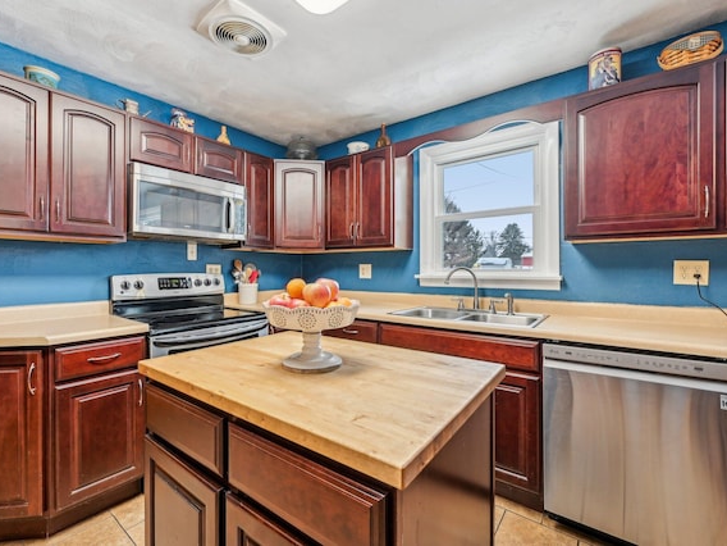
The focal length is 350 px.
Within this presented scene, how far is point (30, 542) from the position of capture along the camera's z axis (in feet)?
5.11

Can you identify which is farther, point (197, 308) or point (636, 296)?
point (197, 308)

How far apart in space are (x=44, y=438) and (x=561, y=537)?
2410 mm

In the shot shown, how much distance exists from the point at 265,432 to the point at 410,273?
2290mm

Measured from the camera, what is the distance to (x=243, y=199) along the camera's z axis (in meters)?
2.73

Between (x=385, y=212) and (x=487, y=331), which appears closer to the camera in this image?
(x=487, y=331)

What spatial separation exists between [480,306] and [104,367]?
7.50 ft

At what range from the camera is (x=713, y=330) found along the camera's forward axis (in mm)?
1731

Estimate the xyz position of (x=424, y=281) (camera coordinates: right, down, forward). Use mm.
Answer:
(486, 67, 2870)

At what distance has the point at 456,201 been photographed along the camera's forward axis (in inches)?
111

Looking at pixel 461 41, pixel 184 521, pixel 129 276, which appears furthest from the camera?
pixel 129 276

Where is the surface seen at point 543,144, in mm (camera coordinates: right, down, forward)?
(1183, -850, 2376)

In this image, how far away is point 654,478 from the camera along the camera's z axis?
1.48m

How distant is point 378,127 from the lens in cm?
312

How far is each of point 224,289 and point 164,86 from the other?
60.8 inches

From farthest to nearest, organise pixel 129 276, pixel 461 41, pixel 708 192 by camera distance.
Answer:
pixel 129 276 → pixel 461 41 → pixel 708 192

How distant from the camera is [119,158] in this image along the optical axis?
82.3 inches

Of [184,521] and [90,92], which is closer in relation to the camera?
[184,521]

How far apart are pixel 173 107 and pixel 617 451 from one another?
3436 mm

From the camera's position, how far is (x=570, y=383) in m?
1.65

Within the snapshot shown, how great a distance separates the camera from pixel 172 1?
5.29ft

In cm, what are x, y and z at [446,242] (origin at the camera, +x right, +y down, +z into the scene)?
(66, -24, 287)

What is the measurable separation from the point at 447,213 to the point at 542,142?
802mm
